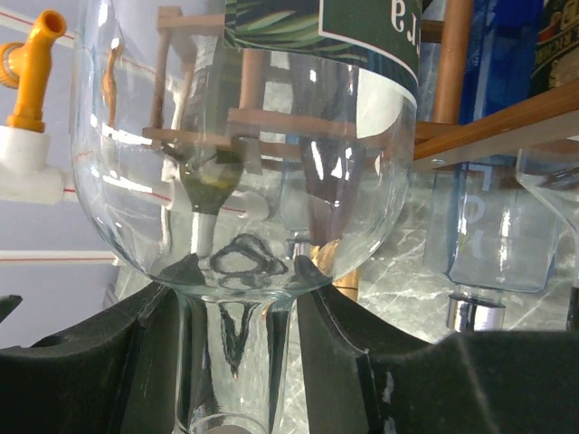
Question: the surface at (479, 257) or the surface at (218, 315) nearer to camera
Answer: the surface at (218, 315)

Question: From where the camera is, is the surface at (205, 232) the more distant one compared to the surface at (327, 287)?
Answer: no

Question: Note to self: check how much farther the surface at (139, 414) is from the camera than the surface at (575, 370). Use centimeters.
Answer: 3.8 cm

Question: please estimate depth for the surface at (22, 160)
Use centimeters.
Answer: 29.5 cm

Question: Can you measure the surface at (205, 232) to the surface at (22, 160) (centimeters)?
Answer: 28.8 cm

